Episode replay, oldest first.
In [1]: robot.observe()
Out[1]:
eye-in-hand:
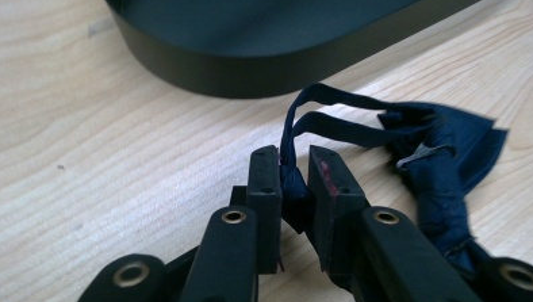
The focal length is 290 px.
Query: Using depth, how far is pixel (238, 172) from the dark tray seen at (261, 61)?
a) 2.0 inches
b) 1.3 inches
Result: a) 2.0 inches
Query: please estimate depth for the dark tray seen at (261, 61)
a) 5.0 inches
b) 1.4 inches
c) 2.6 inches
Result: a) 5.0 inches
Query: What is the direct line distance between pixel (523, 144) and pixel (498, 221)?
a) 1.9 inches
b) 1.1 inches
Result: a) 1.9 inches
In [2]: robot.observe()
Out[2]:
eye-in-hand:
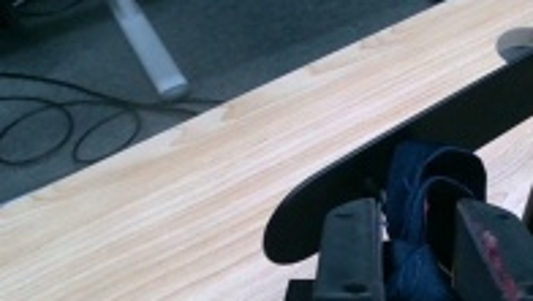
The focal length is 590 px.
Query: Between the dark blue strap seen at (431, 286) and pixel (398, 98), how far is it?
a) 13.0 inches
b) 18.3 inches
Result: a) 13.0 inches
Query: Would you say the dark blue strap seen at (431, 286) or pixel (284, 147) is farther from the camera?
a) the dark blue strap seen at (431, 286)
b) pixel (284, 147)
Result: b) pixel (284, 147)
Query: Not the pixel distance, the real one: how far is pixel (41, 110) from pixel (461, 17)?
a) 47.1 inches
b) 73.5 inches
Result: a) 47.1 inches
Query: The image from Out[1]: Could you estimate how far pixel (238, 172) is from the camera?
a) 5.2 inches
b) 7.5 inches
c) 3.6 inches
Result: a) 5.2 inches
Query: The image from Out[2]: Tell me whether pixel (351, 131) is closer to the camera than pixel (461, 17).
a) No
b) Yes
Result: b) Yes
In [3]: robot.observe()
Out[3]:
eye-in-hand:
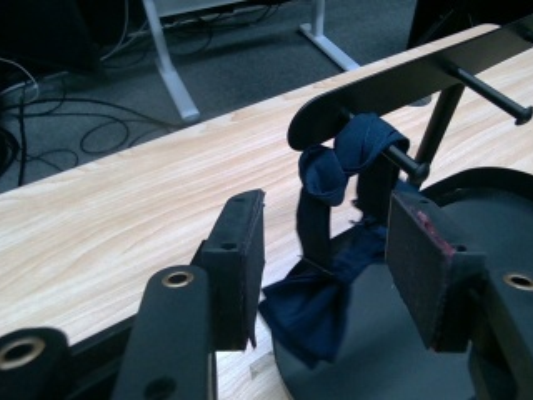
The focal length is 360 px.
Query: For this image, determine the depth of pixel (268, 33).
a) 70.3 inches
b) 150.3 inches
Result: a) 70.3 inches
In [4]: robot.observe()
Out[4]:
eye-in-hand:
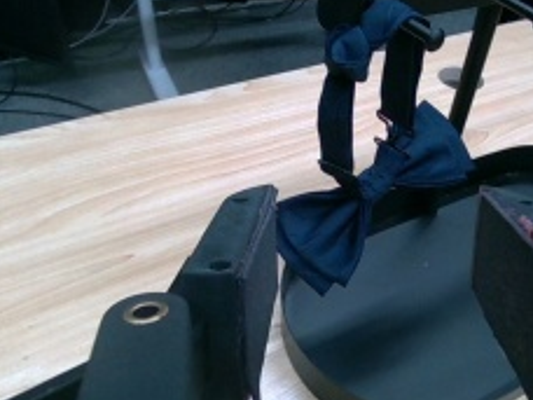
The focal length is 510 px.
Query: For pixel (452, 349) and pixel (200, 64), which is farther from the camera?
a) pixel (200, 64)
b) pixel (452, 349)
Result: a) pixel (200, 64)
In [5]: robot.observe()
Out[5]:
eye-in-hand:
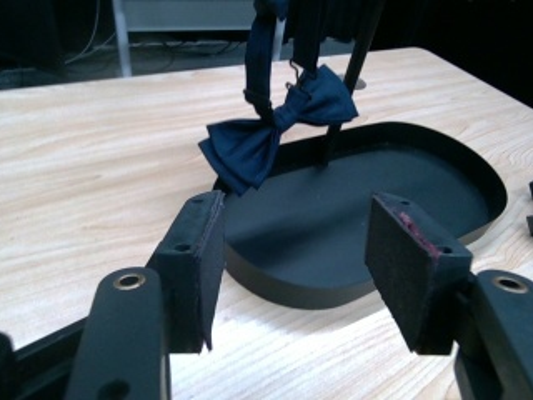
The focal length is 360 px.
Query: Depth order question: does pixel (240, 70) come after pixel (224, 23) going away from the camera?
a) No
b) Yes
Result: a) No
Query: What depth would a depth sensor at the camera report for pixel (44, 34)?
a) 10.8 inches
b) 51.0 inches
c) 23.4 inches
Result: b) 51.0 inches
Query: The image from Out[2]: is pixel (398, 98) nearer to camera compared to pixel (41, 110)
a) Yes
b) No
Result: a) Yes
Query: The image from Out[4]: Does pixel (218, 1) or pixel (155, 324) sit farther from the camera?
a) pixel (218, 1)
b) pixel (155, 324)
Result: a) pixel (218, 1)
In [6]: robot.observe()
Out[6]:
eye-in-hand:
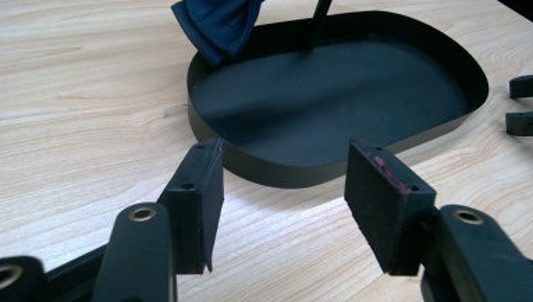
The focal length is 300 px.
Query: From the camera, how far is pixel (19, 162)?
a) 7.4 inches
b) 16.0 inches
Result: a) 7.4 inches
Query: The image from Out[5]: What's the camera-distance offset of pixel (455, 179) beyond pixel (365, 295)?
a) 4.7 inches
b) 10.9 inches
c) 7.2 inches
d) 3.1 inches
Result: a) 4.7 inches
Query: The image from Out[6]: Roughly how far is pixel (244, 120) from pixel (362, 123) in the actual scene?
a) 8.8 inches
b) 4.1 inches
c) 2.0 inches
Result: b) 4.1 inches
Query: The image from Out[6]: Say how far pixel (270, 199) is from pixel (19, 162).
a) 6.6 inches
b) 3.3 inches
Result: a) 6.6 inches
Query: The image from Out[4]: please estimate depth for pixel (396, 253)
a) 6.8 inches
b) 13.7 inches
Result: b) 13.7 inches
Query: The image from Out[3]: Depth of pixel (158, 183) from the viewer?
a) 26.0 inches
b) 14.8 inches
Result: b) 14.8 inches
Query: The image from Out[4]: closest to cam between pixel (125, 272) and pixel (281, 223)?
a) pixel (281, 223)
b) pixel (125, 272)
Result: a) pixel (281, 223)
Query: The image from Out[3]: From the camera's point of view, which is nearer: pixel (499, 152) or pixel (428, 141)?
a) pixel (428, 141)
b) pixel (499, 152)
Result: a) pixel (428, 141)
